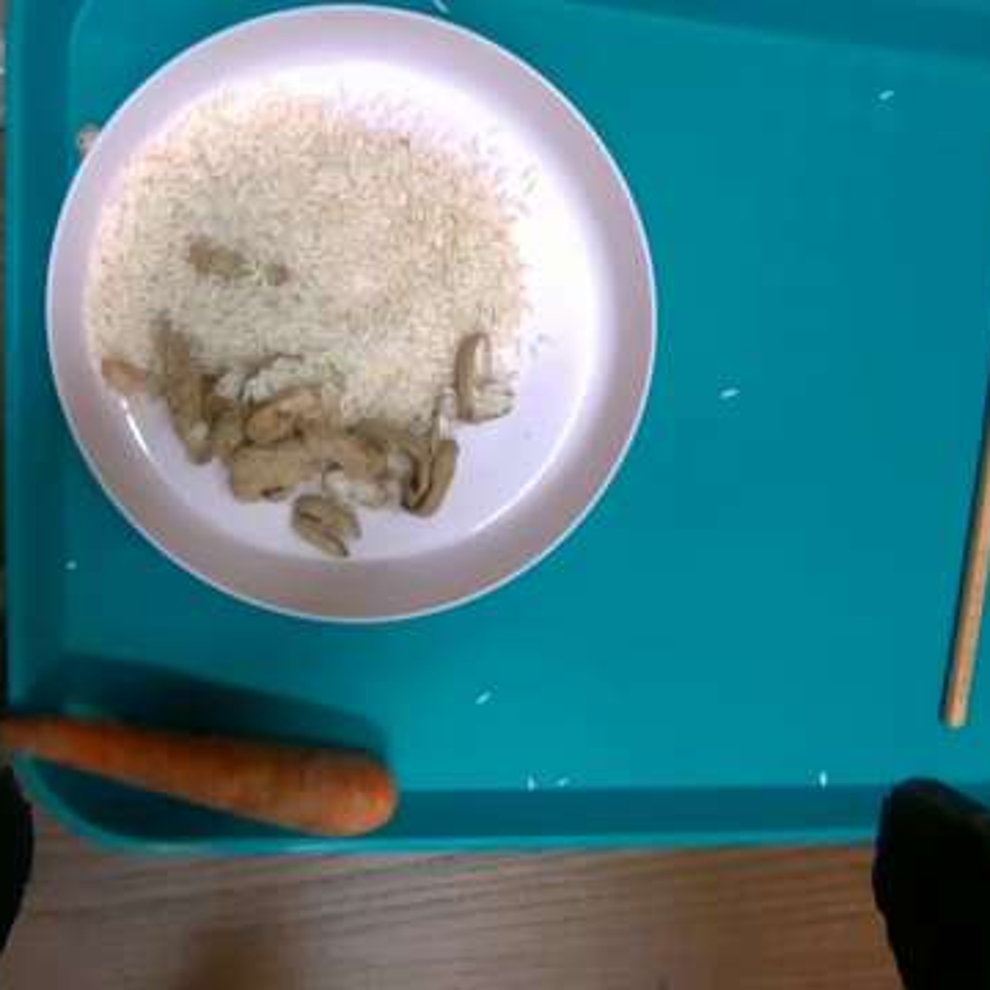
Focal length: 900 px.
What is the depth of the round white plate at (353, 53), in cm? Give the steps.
True size ≈ 18.5 cm
Opposite edges: (48, 313), (653, 313)
Size in pixels = 653 - 48 = 605 px
Distance from the camera = focal length * true size / size in pixels = 900 * 18.5 / 605 = 27.5 cm
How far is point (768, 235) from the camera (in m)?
0.307
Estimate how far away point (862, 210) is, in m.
0.311
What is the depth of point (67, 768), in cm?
29.1
